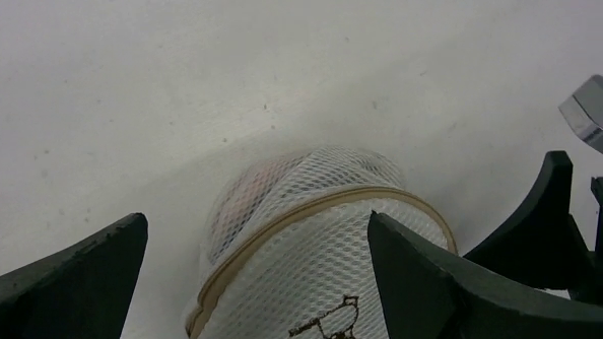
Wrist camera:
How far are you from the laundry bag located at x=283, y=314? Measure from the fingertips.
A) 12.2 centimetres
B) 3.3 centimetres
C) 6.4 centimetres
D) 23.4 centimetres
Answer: C
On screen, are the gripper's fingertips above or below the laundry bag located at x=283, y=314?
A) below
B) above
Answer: B
